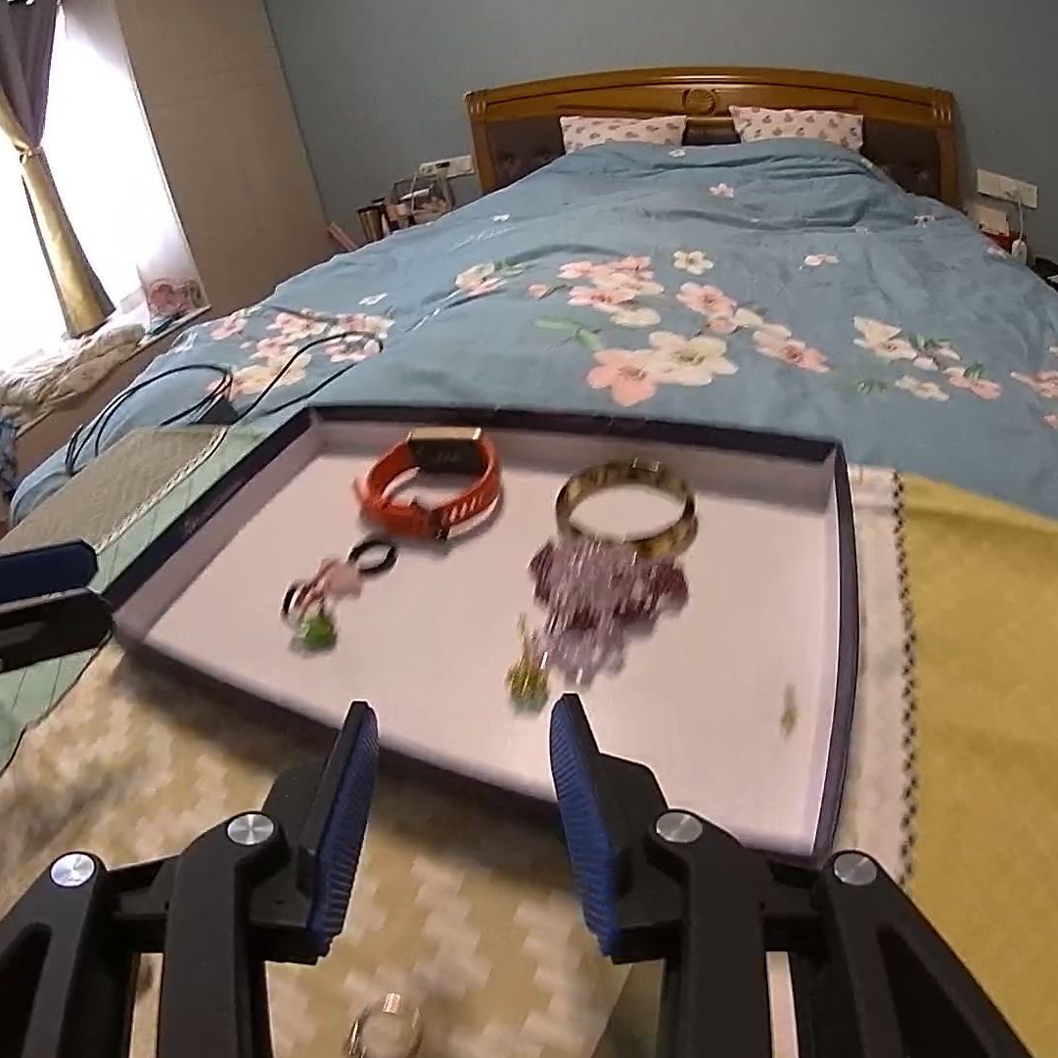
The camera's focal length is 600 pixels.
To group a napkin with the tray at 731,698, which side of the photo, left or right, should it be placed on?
right

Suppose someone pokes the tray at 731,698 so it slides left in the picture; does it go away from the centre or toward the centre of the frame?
toward the centre

